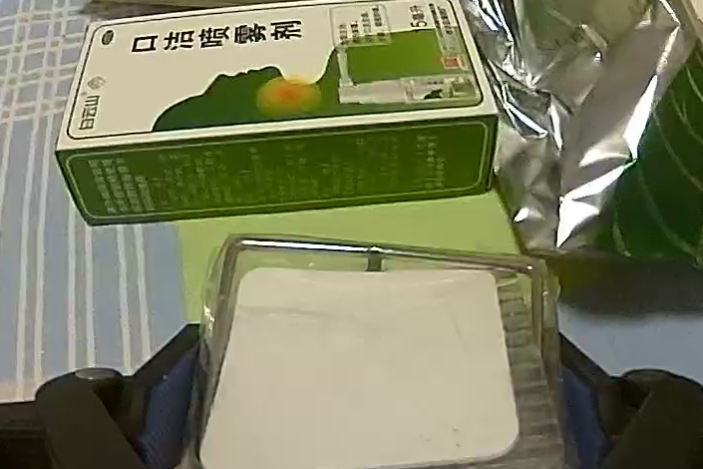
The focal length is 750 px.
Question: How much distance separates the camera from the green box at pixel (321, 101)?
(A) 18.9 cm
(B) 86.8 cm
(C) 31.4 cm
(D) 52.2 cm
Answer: (A)

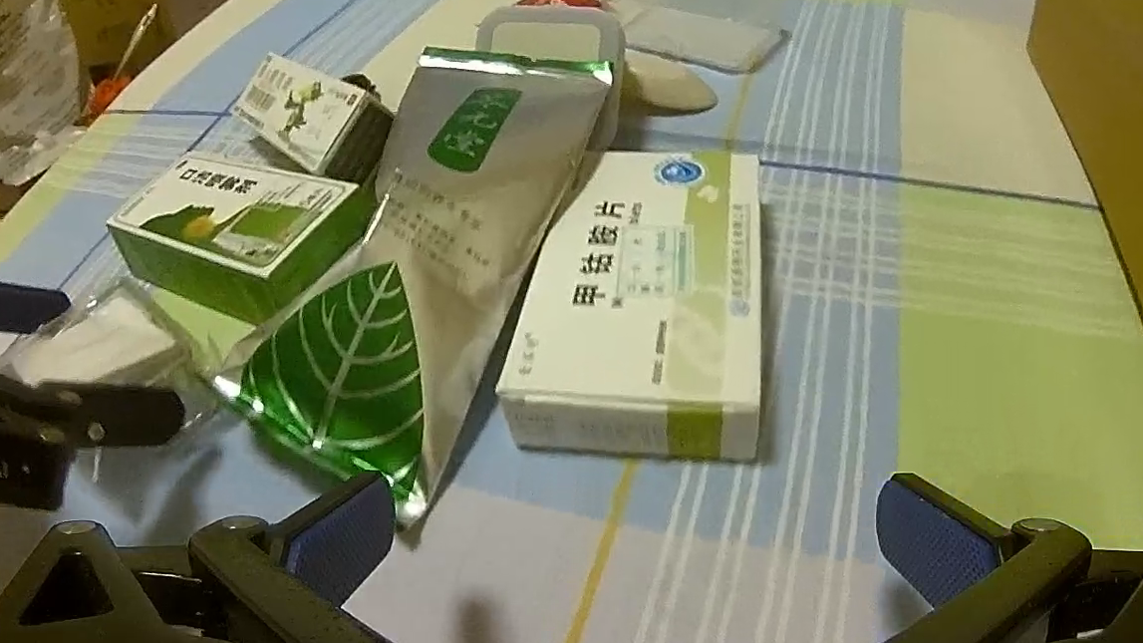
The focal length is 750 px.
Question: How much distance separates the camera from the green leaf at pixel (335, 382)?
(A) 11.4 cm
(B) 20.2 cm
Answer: (B)

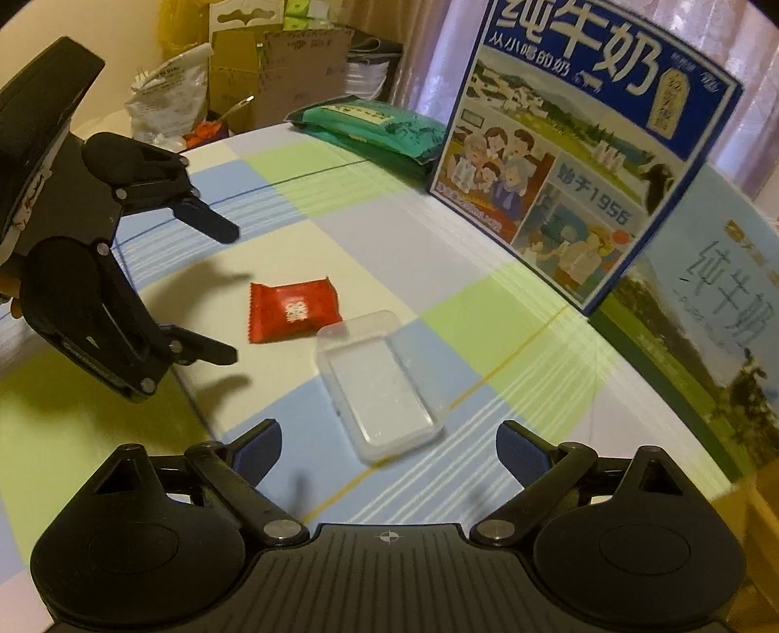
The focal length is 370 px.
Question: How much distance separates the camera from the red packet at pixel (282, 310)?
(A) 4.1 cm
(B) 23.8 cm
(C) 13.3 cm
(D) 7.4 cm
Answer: (B)

